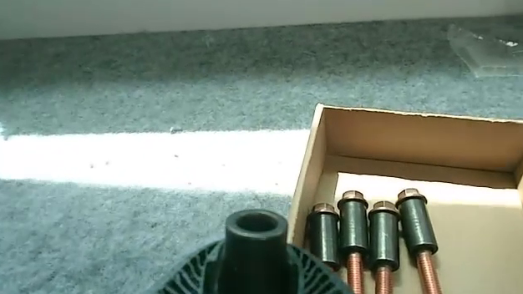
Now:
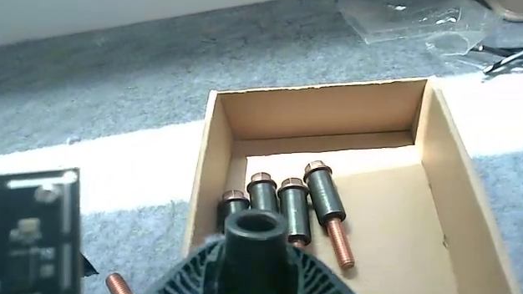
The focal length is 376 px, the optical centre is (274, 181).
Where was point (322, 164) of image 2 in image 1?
[417, 192]
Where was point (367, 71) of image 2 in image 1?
[469, 104]
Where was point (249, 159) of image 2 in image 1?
[340, 175]
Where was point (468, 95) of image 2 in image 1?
out of view
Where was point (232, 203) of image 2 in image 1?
[323, 216]
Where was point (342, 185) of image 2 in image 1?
[436, 218]
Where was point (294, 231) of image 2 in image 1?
[383, 256]
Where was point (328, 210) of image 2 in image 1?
[420, 240]
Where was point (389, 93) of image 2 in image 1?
[501, 133]
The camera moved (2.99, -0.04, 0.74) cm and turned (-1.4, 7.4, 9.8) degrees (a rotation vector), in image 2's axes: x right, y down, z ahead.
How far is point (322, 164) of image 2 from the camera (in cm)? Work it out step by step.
Match in image 1: (417, 192)
Lens distortion: small
With the camera's turn undone = (417, 192) rotated by (1.4, -7.4, -9.8) degrees = (363, 163)
Shift in x = 363 - 322 = 41 px
Pixels from centre = 363 - 274 = 89 px
Depth = (focal length * move right - pixels from centre * move ahead) / shift = (376 * 2.99 - 89 * 0.74) / 41 = (1124.24 - 65.86) / 41 = 1058.38 / 41 = 25.8 cm
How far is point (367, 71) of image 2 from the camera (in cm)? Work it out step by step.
Match in image 1: (469, 104)
Lens distortion: small
With the camera's turn undone = (469, 104) rotated by (1.4, -7.4, -9.8) degrees = (397, 72)
Shift in x = 397 - 367 = 30 px
Pixels from centre = 397 - 274 = 123 px
Depth = (focal length * move right - pixels from centre * move ahead) / shift = (376 * 2.99 - 123 * 0.74) / 30 = (1124.24 - 91.02) / 30 = 1033.22 / 30 = 34.4 cm
